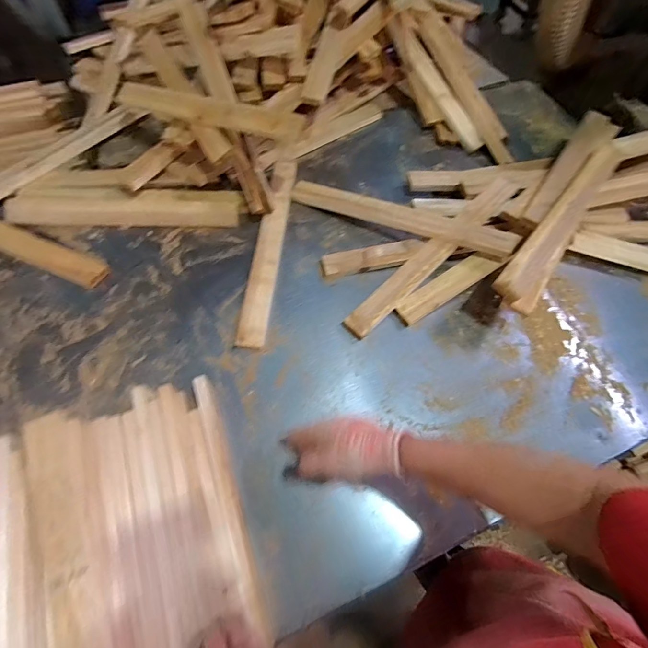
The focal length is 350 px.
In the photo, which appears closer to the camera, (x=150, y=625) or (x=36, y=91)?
(x=150, y=625)

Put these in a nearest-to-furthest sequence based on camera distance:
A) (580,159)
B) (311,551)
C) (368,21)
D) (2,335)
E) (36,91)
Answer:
(311,551)
(2,335)
(580,159)
(368,21)
(36,91)

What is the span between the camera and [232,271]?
0.733 metres

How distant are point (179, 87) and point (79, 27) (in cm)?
158.7

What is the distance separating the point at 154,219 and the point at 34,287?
0.267 meters

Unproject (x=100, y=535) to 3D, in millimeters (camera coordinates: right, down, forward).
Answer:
(-295, 279, 462)

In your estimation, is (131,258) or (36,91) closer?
(131,258)

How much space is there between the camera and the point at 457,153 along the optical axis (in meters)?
0.970

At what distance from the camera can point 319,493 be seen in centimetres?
55.0

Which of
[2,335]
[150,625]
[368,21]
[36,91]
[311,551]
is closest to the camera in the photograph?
[150,625]

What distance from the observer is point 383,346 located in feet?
2.201

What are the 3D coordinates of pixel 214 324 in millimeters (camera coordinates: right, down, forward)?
(-211, 0, 675)

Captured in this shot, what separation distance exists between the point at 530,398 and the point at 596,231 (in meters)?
0.514

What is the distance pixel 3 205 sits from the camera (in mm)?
763

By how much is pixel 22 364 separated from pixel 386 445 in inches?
25.56

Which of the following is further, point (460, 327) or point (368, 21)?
point (368, 21)

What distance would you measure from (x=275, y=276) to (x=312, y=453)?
0.373 metres

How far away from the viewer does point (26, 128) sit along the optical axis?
3.522 ft

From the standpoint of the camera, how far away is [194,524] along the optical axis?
48.0 centimetres

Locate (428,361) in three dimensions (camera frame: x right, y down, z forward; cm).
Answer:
(19.9, 7.2, 66.6)

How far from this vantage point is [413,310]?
0.693m

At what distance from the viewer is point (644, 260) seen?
2.624 feet

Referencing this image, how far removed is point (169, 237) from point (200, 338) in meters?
0.265
